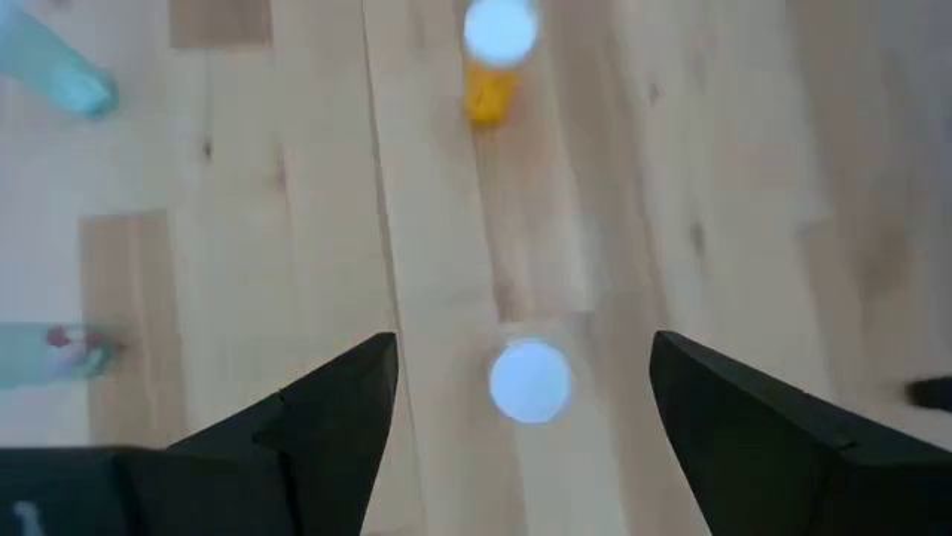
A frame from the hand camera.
Question: As the camera sees it, on which side, left or right, is the white cap at column 500, row 29 free to be touched without a sideways swipe also catching the bottle at column 40, row 61?
A) left
B) right
Answer: B)

Question: From the wrist camera's view, on which side of the gripper, right or left, could another object sit while sharing the bottle at column 40, row 61's side?
A) right
B) left
Answer: B)

